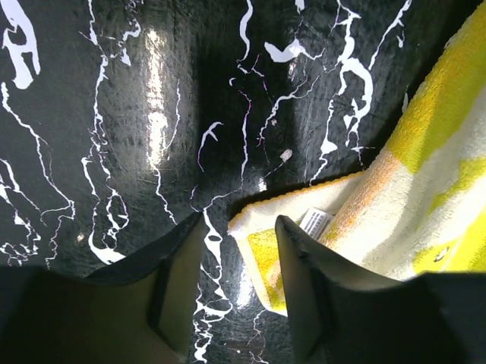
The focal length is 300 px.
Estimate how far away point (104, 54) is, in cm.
12.2
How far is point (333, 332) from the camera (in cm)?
6.1
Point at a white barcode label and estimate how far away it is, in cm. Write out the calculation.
Pixel: (316, 220)
Edge pixels: (305, 215), (324, 228)
Size in pixels = √((324 − 305)² + (228 − 215)²) = 23 px
Real size ≈ 1.3 cm
Distance from the camera = focal length × real size ÷ size in pixels = 300 × 1.3 ÷ 23 = 17.0 cm
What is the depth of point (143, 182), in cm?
15.4
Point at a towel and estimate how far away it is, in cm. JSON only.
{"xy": [408, 219], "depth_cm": 13.5}
